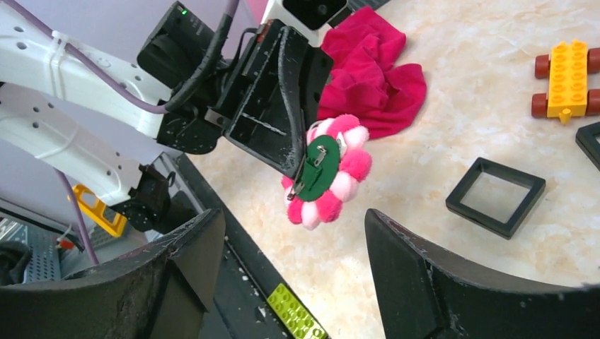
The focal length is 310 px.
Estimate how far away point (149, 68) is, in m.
0.282
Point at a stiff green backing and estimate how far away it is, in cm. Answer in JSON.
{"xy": [322, 169], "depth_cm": 17.5}
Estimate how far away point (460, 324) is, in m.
0.061
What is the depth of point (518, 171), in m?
0.323
